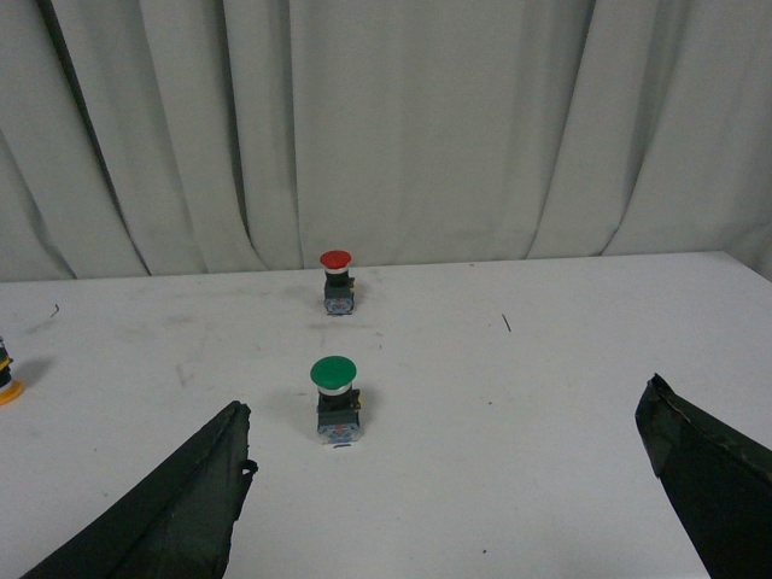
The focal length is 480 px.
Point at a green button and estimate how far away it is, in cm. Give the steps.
Location: (333, 373)
Edges: (310, 372), (356, 372)
Size in pixels = 356 − 310 = 46 px
True size ≈ 3.8 cm
Distance = focal length × true size / size in pixels = 480 × 3.8 / 46 = 39.7 cm
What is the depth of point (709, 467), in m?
0.081
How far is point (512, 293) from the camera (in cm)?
64.9
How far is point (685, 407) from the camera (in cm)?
8.9
